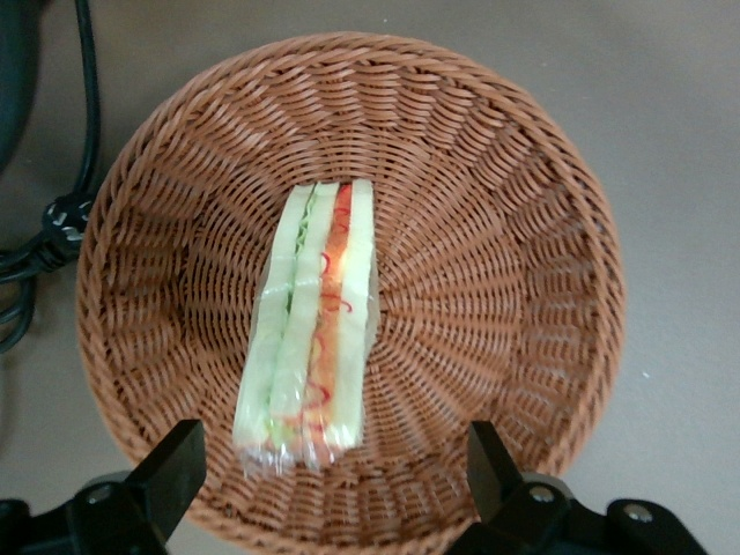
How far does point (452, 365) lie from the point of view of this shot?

11.0 in.

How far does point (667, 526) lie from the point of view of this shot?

3.6 in.

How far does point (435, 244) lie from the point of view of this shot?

10.7 in.

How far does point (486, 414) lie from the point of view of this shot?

11.2 in.

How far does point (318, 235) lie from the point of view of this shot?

8.9 in.

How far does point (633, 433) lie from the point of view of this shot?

12.0 in.

